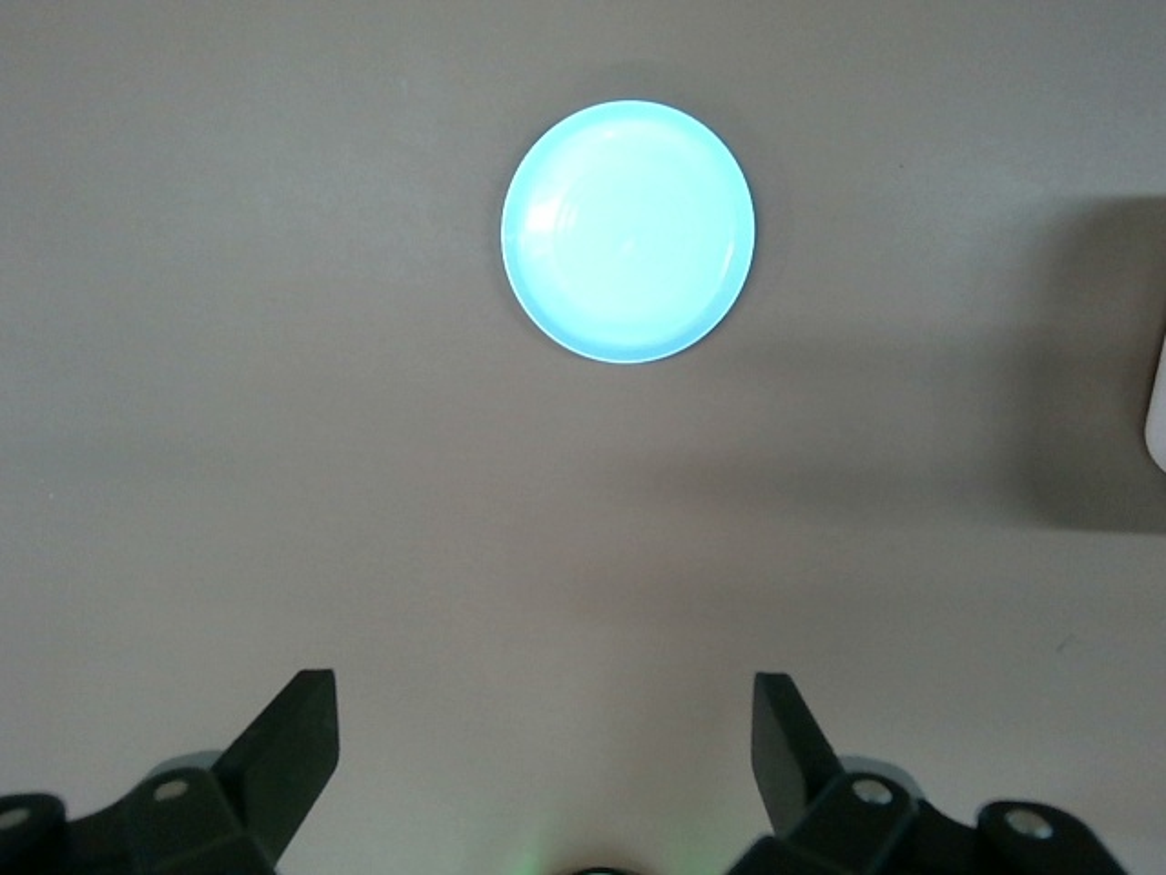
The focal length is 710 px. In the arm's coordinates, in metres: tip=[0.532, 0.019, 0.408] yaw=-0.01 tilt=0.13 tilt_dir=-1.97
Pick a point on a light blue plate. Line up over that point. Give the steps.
Light blue plate: pixel (629, 205)
Where the gripper would land: (600, 415)
Gap right in the image ≈ 0.025 m
Gap up in the image ≈ 0.160 m
Image right, in the arm's axes = (cos(yaw), sin(yaw)) = (cos(-0.01), sin(-0.01)) = (1.000, -0.010)
Image up, in the arm's axes = (-sin(yaw), cos(yaw)) = (0.010, 1.000)
Move = gap right · image right + gap up · image up = 0.025 · (1.000, -0.010) + 0.160 · (0.010, 1.000) = (0.027, 0.160) m
Target = tip + move = (0.532, 0.019) + (0.027, 0.160) = (0.559, 0.179) m
Length of the move = √(0.027² + 0.160²) = 0.162 m
Lined up before moving (within 0.02 m)? 0.162 ≥ 0.02, so no
